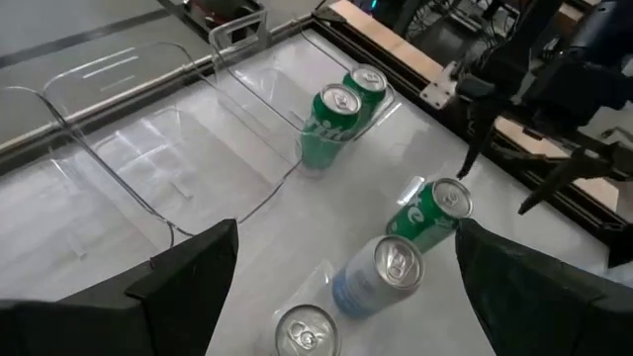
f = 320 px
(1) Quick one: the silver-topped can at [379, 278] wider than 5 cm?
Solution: yes
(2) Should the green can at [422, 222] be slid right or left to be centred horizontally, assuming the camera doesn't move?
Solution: left
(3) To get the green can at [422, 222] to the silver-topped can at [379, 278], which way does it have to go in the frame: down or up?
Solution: down
